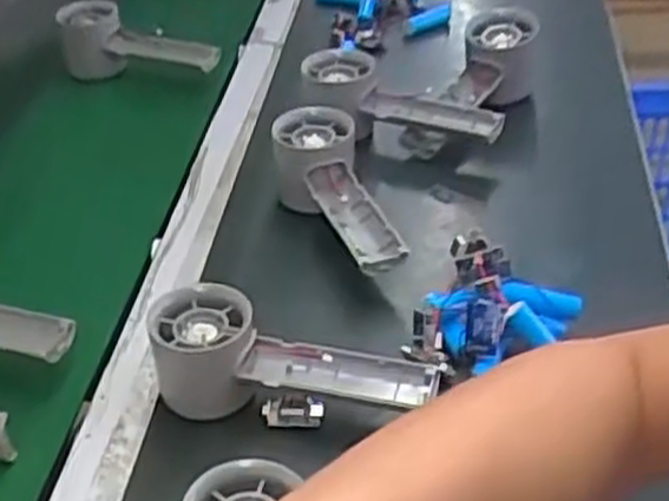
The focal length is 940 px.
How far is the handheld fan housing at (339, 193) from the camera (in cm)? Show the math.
Opposite edges: (298, 107), (369, 273)
True size: about 12.5 cm
Apparent size = sqrt((369 - 298)^2 + (273 - 107)^2) = 181 px
Distance from the camera = focal length * true size / apparent size = 940 * 12.5 / 181 = 64.9 cm
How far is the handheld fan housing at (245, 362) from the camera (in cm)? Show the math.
Opposite edges: (158, 385), (443, 372)
True size: about 16.2 cm
Apparent size = sqrt((443 - 158)^2 + (385 - 372)^2) = 285 px
Distance from the camera = focal length * true size / apparent size = 940 * 16.2 / 285 = 53.4 cm
